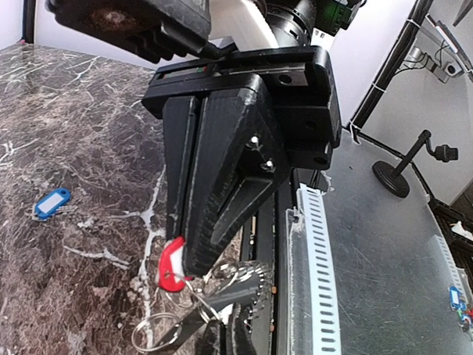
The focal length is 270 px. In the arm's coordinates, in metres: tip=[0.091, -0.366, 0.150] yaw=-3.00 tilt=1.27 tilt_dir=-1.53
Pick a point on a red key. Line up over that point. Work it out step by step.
Red key: pixel (170, 266)
Spot straight below the gripper: below the picture
Error right in the picture ≈ -0.024 m
Error up in the picture ≈ 0.026 m
Picture right, in the arm's axes = (cos(yaw), sin(yaw)) = (cos(-3.00), sin(-3.00)) = (-0.990, -0.141)
Picture up, in the arm's axes = (-sin(yaw), cos(yaw)) = (0.141, -0.990)
Move = error right * picture right + error up * picture up = -0.024 * (-0.990, -0.141) + 0.026 * (0.141, -0.990) = (0.027, -0.022) m
Goal = tip + move = (0.091, -0.366) + (0.027, -0.022) = (0.118, -0.388) m
Length of the move = sqrt(0.027^2 + (-0.022)^2) = 0.035 m
Already lined up (within 0.02 m)? 0.035 >= 0.02, so no
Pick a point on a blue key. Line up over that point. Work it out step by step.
Blue key: pixel (51, 203)
Spot straight below the gripper: below the picture
Error right in the picture ≈ -0.156 m
Error up in the picture ≈ 0.145 m
Picture right, in the arm's axes = (cos(yaw), sin(yaw)) = (cos(-3.00), sin(-3.00)) = (-0.990, -0.141)
Picture up, in the arm's axes = (-sin(yaw), cos(yaw)) = (0.141, -0.990)
Move = error right * picture right + error up * picture up = -0.156 * (-0.990, -0.141) + 0.145 * (0.141, -0.990) = (0.175, -0.122) m
Goal = tip + move = (0.091, -0.366) + (0.175, -0.122) = (0.266, -0.488) m
Length of the move = sqrt(0.175^2 + (-0.122)^2) = 0.213 m
Already lined up (within 0.02 m)? 0.213 >= 0.02, so no
